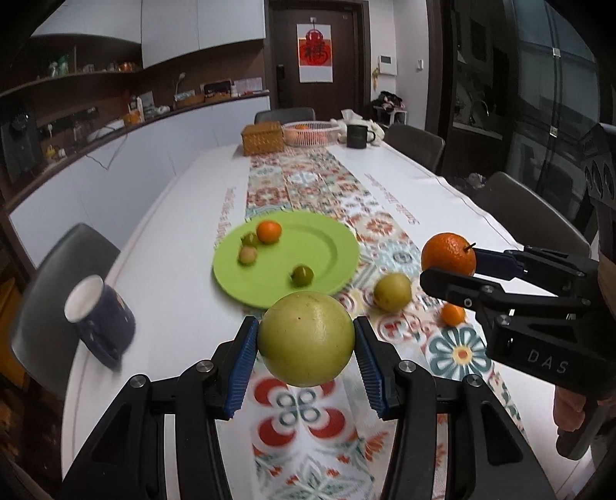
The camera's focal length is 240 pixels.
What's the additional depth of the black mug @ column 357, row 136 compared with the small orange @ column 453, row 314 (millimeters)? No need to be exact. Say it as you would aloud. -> five hundred seventy-three millimetres
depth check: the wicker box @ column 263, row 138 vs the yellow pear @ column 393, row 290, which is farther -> the wicker box
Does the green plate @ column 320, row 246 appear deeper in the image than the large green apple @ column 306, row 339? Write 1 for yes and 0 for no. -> 1
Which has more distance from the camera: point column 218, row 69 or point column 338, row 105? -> point column 338, row 105
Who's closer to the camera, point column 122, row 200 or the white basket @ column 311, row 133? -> the white basket @ column 311, row 133
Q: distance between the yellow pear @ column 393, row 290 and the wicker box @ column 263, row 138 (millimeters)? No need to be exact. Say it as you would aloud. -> seven hundred sixty-seven millimetres
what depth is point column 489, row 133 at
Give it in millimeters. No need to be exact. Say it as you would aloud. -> one thousand six hundred thirty-seven millimetres
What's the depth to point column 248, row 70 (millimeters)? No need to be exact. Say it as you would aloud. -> one thousand five hundred eight millimetres
